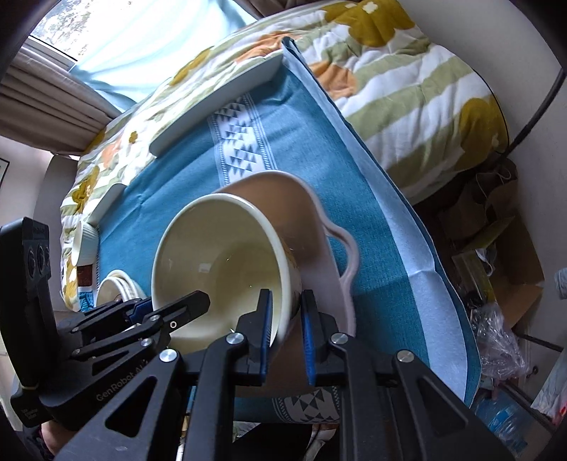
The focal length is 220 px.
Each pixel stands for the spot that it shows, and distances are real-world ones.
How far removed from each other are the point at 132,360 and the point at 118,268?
329mm

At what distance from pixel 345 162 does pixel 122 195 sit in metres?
0.41

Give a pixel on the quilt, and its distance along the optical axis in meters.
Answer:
(408, 82), 0.351 meters

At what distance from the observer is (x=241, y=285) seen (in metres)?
0.16

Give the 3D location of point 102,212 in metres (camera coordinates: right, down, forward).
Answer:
(-0.420, -0.068, 0.366)

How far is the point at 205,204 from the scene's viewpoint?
0.13m

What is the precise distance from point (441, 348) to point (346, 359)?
120 millimetres

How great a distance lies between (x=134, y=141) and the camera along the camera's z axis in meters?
0.74

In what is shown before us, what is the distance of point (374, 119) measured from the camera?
36.1 centimetres

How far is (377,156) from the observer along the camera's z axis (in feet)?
1.22

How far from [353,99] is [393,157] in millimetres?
166

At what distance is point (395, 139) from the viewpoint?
355 millimetres

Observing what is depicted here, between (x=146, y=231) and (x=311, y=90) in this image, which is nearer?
(x=311, y=90)

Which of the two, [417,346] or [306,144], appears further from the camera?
[306,144]

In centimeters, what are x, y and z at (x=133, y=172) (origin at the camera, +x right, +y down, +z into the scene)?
(-62.2, -28.5, 70.3)

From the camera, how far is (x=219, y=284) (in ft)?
0.54

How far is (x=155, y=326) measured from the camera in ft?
0.34

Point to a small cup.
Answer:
(83, 245)

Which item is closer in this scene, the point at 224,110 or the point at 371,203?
the point at 371,203
